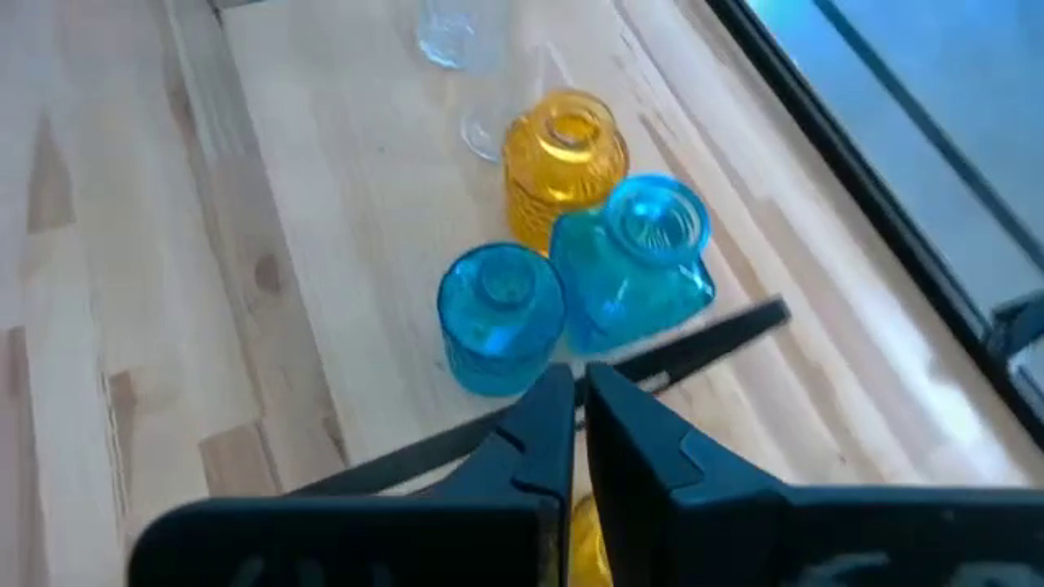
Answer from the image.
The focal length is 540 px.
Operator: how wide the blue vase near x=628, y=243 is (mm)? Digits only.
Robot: 70
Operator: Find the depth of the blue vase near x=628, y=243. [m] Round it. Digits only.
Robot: 0.23
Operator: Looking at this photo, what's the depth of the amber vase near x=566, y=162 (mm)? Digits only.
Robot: 283
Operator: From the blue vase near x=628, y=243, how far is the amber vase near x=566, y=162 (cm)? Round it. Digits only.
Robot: 7
